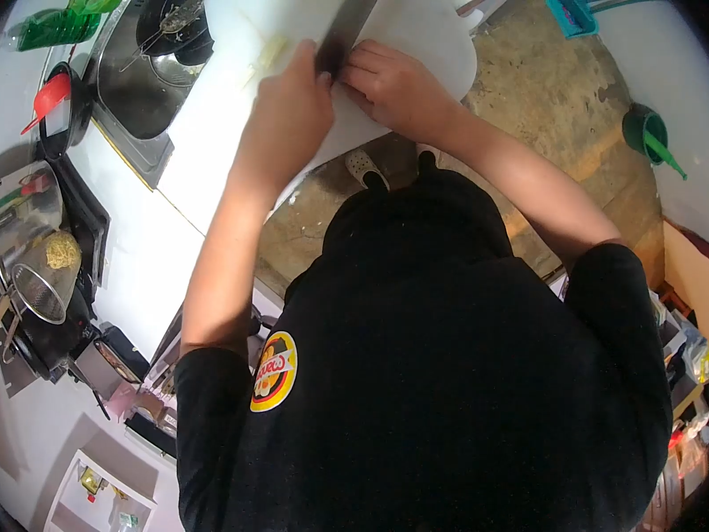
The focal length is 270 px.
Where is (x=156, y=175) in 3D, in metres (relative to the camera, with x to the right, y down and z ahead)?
(-0.300, -0.140, 0.319)

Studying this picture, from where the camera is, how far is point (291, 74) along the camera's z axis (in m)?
0.165

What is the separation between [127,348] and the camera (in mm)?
573

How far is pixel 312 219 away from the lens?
1299 millimetres

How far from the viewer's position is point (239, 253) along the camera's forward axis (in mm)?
214

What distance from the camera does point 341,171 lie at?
1168 millimetres

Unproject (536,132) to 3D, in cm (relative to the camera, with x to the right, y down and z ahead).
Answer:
(82.3, -59.5, 91.9)

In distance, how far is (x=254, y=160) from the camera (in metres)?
0.183

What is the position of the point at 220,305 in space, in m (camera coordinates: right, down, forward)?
(-0.122, 0.036, 0.228)

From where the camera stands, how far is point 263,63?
0.224m

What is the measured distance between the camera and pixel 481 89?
2.875 feet

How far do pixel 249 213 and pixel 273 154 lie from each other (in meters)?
0.049

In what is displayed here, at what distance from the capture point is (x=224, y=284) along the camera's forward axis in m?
0.223
